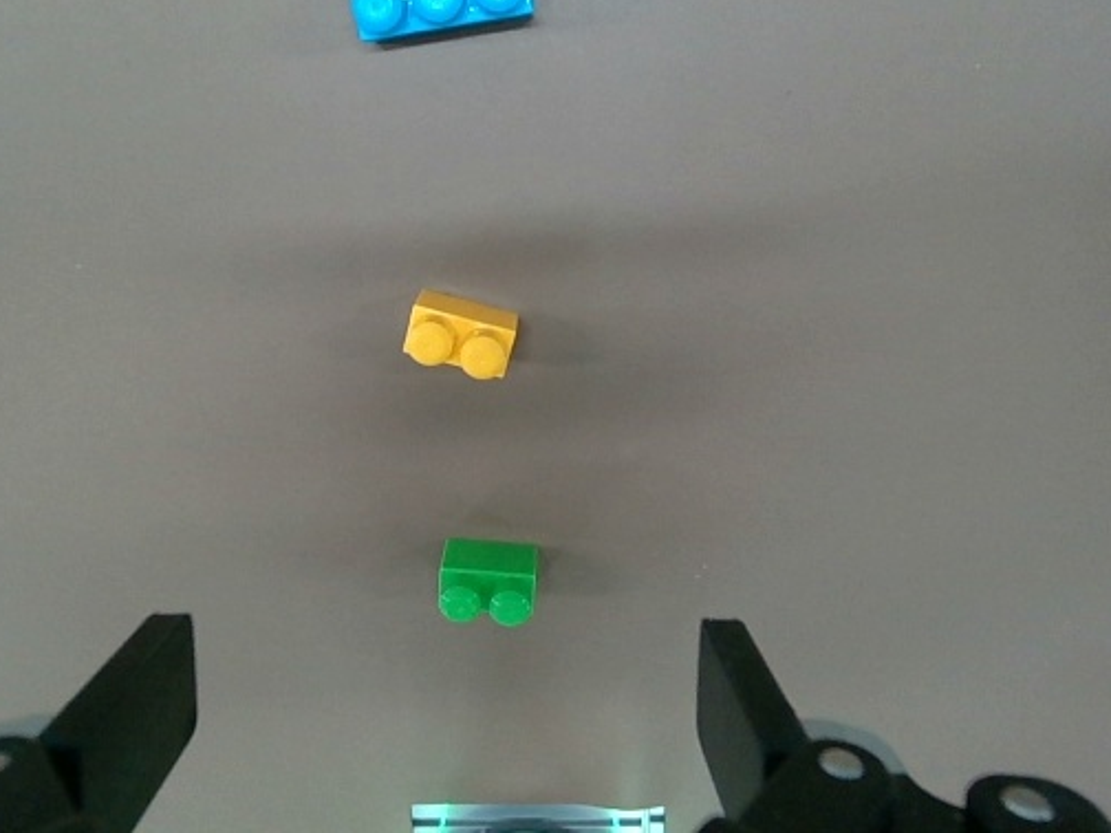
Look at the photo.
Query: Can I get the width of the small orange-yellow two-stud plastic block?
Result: ~4.1 cm
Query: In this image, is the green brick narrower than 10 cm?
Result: yes
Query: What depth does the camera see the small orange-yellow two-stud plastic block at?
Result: ~50.0 cm
